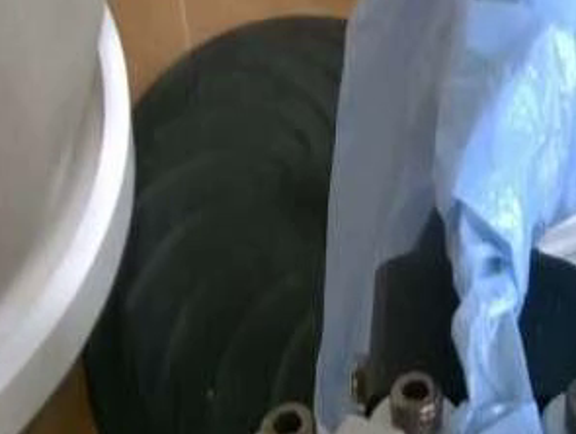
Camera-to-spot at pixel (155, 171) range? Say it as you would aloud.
Forty-nine centimetres.
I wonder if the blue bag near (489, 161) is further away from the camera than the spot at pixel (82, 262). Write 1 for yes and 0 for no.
0
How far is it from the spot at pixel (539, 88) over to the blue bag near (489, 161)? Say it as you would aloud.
Two centimetres.
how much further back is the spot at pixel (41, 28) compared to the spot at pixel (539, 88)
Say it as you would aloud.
Fifteen centimetres.
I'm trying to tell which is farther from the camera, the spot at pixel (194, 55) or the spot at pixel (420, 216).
The spot at pixel (194, 55).
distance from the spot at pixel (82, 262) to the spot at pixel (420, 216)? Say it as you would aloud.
Twenty-eight centimetres.
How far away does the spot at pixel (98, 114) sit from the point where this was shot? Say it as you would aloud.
Forty centimetres.
